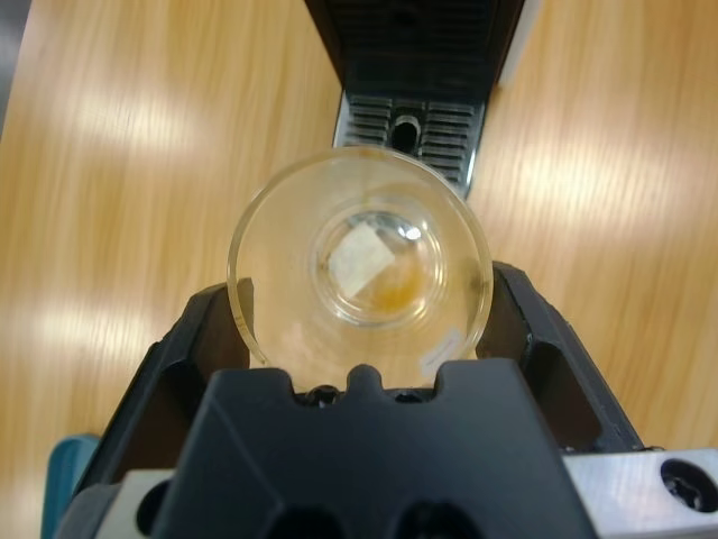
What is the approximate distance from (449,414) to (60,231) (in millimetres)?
346

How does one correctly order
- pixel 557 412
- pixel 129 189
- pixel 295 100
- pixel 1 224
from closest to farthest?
pixel 557 412, pixel 295 100, pixel 129 189, pixel 1 224

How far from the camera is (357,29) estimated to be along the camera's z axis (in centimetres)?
14.6

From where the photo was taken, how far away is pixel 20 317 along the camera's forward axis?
10.92 inches

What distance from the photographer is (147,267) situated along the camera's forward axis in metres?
0.253

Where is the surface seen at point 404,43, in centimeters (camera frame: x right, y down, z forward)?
(1.7, -11.2, 15.0)

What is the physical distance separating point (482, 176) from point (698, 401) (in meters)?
0.178

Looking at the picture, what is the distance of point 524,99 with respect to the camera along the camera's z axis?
200mm

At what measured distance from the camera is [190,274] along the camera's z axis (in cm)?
24.6

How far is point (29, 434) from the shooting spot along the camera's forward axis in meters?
0.279

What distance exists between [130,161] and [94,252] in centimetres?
7.7

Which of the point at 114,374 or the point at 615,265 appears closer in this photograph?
the point at 615,265

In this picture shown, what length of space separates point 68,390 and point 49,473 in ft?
0.225

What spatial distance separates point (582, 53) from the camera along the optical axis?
193 mm

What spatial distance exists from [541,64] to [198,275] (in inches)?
10.41

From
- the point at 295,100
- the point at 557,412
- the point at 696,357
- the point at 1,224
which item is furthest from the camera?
the point at 1,224

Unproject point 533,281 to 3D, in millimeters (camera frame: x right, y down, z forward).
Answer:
(101, -6, 200)

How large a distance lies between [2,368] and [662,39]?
21.61 inches

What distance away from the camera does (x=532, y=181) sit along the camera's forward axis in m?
0.200

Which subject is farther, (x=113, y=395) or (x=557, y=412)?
(x=113, y=395)

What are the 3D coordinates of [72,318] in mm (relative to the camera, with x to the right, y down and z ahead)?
(-238, 22, 267)

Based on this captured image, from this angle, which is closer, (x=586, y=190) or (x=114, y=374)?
(x=586, y=190)

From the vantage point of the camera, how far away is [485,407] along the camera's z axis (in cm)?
5.4
